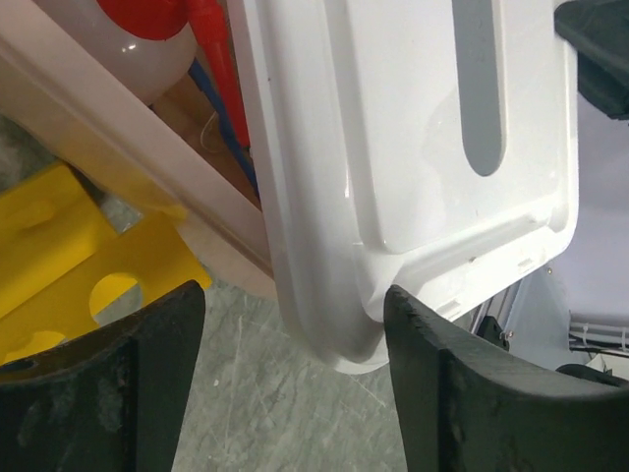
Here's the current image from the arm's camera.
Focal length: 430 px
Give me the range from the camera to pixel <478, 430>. Approx. 6.5 centimeters.
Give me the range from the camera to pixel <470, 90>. Approx. 18.0 centimeters.
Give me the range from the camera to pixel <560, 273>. Approx. 68.3 centimeters.
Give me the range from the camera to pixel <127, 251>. Approx. 16.0 centimeters.
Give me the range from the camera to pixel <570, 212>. Approx. 23.6 centimeters.
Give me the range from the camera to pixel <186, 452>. Approx. 26.5 centimeters.
